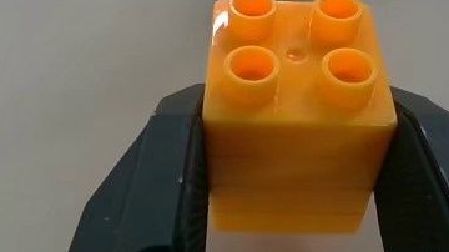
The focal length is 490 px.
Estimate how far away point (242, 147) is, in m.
0.084
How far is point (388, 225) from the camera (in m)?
0.084
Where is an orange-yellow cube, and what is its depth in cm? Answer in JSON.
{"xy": [301, 120], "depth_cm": 8.0}
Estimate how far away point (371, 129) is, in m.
0.079
